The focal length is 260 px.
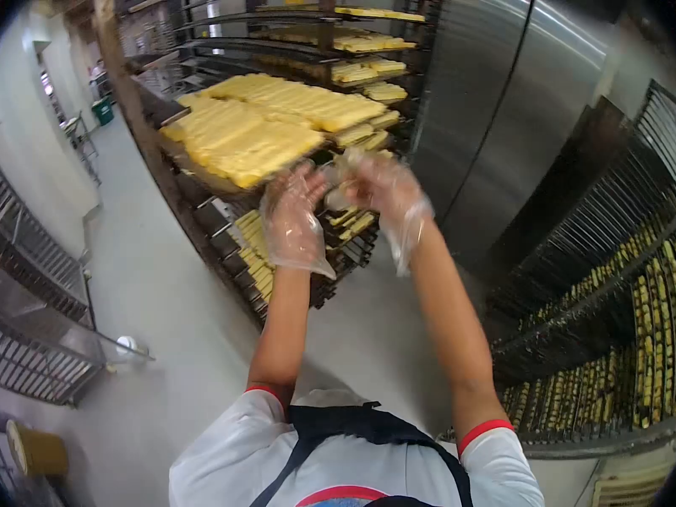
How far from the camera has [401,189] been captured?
1.016 ft

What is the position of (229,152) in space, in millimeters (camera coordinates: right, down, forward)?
(-144, -137, 311)

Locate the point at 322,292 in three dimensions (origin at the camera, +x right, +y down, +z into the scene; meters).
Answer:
(-0.079, 0.204, 1.340)

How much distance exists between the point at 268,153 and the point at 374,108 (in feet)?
0.719

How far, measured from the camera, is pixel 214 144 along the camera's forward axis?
32.7 cm

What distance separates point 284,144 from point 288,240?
12.9 cm

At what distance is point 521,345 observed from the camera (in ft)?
3.291

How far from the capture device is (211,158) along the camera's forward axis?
311 millimetres

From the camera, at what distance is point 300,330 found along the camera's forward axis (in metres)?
0.390

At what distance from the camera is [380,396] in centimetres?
166.6

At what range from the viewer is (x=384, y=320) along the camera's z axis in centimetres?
224.7

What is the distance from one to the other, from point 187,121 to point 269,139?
216 millimetres

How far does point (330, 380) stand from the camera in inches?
66.83

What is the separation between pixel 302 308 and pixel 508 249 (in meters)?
1.530

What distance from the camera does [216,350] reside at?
157.2 centimetres

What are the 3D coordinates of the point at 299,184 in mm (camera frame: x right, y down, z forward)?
(-51, -94, 340)
